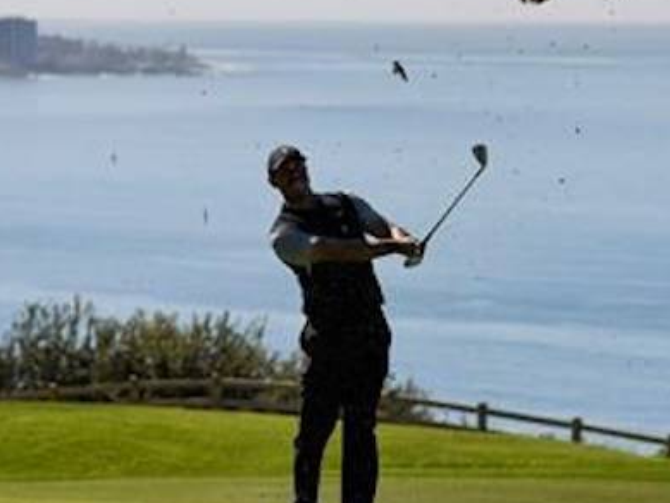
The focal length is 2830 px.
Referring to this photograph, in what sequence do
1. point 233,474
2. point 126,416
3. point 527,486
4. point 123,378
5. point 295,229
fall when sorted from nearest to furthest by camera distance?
point 295,229, point 527,486, point 233,474, point 126,416, point 123,378

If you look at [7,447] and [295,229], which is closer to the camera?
[295,229]

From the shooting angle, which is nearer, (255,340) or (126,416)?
(126,416)

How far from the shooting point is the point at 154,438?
128 feet

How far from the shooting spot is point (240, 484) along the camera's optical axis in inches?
1108

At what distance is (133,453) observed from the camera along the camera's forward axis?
1487 inches

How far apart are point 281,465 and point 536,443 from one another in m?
7.14

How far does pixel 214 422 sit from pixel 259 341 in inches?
765

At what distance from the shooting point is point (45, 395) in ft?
169

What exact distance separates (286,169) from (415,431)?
26.5 m

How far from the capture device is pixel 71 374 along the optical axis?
59.3 metres

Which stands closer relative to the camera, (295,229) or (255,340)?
(295,229)

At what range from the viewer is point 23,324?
201 feet

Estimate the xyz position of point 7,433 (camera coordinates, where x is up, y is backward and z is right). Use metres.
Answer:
(-2.56, -39.83, -4.61)

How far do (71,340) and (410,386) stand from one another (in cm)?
1010

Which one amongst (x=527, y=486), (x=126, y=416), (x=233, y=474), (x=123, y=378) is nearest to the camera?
(x=527, y=486)

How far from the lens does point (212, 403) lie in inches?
1952

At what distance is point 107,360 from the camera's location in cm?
5836

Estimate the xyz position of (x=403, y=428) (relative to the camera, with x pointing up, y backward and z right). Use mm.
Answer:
(-2660, -42646, 1038)

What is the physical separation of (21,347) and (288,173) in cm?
4570

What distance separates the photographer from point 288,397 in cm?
5059

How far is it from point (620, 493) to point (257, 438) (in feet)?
42.6

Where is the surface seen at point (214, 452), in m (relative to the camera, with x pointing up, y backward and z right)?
(-2.69, -37.90, -1.62)
